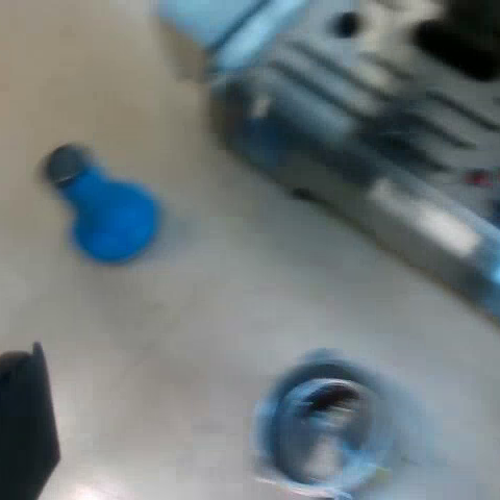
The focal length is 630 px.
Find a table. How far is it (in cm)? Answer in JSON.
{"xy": [203, 313], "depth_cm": 34.8}
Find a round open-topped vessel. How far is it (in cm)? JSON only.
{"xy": [323, 432], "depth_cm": 29.8}
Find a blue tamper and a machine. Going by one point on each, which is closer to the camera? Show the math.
Blue tamper: at (104, 214), depth ≈ 34.5 cm
Machine: at (432, 224), depth ≈ 29.4 cm
Comparison: 29.4 < 34.5
Closer: machine
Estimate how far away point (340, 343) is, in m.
0.330
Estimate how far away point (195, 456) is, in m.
0.319
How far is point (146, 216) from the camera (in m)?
0.360
